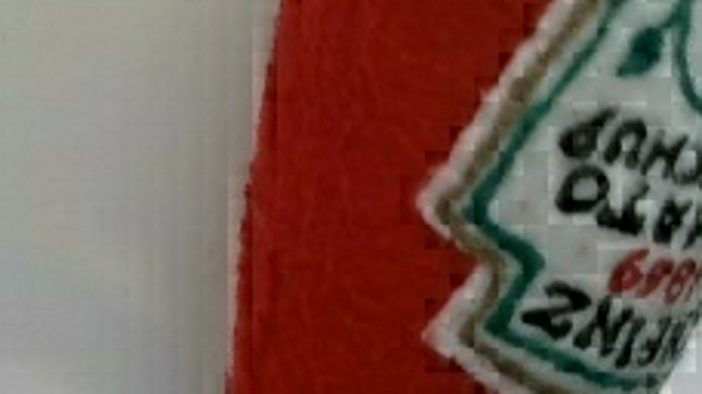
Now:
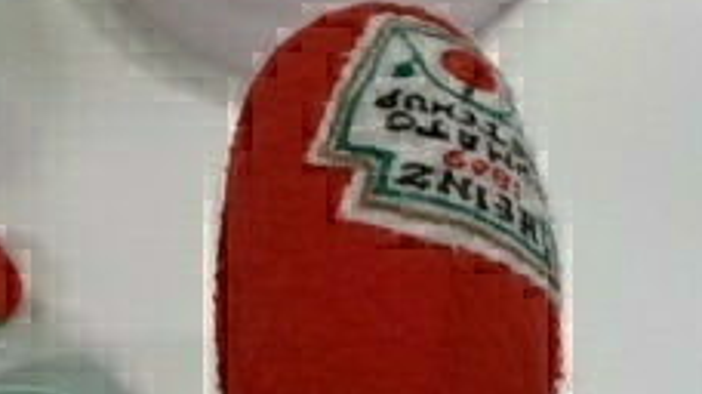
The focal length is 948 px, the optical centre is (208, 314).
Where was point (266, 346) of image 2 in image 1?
moved
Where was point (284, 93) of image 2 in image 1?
moved
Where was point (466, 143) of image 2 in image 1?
moved
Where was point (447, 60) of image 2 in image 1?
moved
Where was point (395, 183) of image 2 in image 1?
moved
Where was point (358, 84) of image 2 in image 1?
moved
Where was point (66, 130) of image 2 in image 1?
out of view
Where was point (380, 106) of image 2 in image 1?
moved
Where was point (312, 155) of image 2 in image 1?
moved
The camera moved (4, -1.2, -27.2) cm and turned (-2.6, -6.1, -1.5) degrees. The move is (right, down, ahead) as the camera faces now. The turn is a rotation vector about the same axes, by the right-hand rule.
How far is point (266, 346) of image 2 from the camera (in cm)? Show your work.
In image 1: it moved, so can't triangulate
Depth ≈ 14.7 cm
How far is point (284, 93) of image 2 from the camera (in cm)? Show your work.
In image 1: it moved, so can't triangulate
Depth ≈ 16.5 cm
